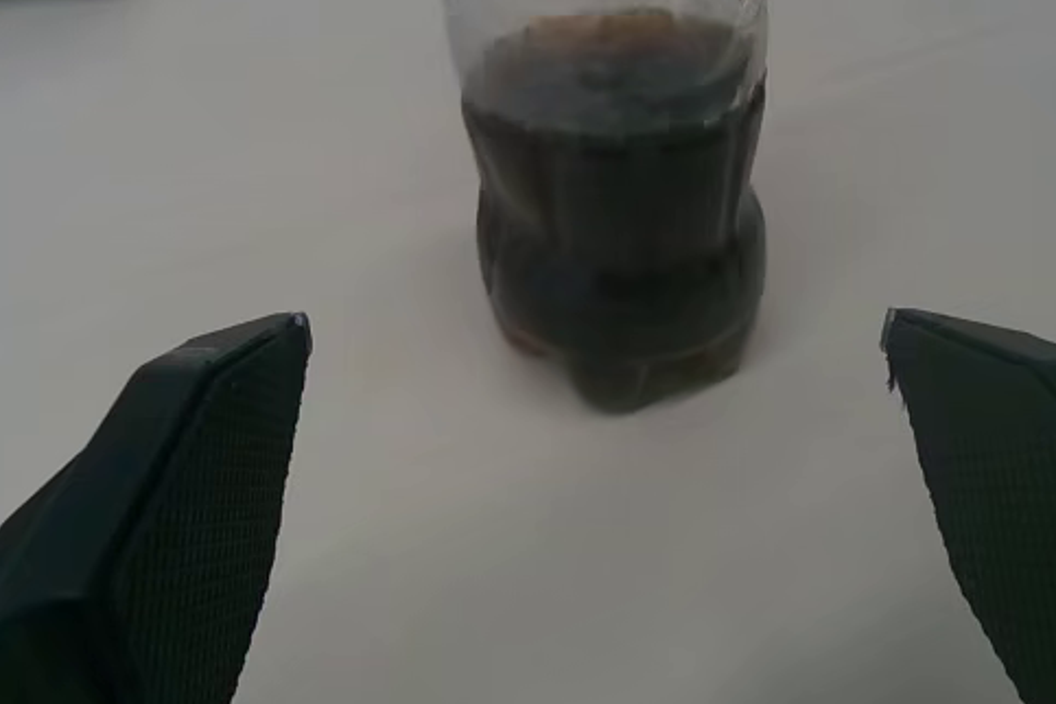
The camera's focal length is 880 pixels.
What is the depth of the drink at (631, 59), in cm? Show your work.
Real size ≈ 5.7 cm
Opposite edges: (453, 59), (764, 59)
Apparent size = 764 - 453 = 311 px
Depth = focal length · real size / apparent size = 880 · 5.7 / 311 = 16.1 cm
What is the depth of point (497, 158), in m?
0.17
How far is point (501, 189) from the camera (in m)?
0.17
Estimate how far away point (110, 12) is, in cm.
42.2
